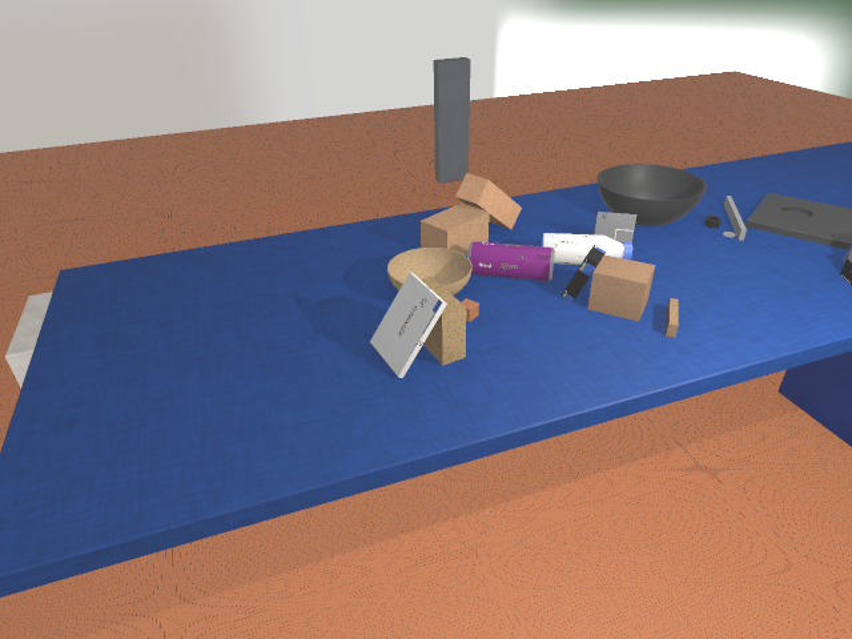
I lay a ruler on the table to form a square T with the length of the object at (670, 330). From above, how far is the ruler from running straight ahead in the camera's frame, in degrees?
71°

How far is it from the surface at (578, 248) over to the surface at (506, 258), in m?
0.13 m

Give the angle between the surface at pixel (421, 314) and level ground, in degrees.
54°

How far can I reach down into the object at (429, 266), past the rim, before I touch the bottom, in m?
0.04 m

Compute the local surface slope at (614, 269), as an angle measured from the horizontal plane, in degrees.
1°

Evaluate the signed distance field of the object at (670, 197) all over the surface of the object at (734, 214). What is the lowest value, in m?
0.07 m

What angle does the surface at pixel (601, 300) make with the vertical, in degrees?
0°

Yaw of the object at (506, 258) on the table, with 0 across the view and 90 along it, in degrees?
13°

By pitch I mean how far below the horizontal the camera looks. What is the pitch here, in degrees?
33°

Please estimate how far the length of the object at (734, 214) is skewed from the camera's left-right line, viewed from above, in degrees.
76°

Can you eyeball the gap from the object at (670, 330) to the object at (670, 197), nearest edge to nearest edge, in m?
0.25 m

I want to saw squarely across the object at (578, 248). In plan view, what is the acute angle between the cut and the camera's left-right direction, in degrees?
81°

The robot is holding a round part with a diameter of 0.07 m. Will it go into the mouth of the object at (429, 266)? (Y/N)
Y

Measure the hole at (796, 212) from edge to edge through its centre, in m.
0.05 m

